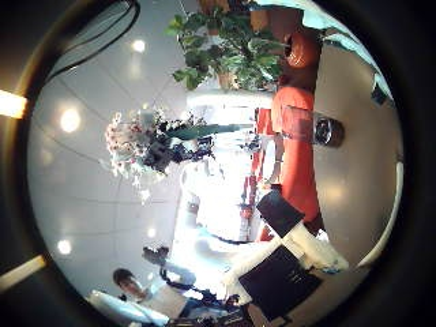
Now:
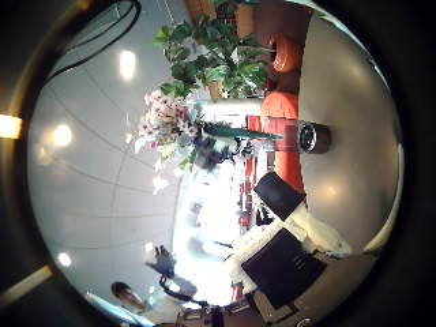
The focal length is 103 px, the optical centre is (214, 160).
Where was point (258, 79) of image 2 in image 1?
[274, 72]
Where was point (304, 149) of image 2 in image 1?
[319, 141]
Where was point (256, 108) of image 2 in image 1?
[268, 101]
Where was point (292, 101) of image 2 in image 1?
[305, 97]
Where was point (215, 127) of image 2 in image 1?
moved
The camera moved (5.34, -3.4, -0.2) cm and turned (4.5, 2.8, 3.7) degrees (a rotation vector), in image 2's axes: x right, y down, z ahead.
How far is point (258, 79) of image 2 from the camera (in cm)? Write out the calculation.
Match in image 1: (274, 72)
Lens distortion: too large to triangulate
Estimated depth ≈ 80.6 cm
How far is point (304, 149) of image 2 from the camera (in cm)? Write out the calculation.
Match in image 1: (319, 141)
Lens distortion: too large to triangulate
Estimated depth ≈ 28.5 cm
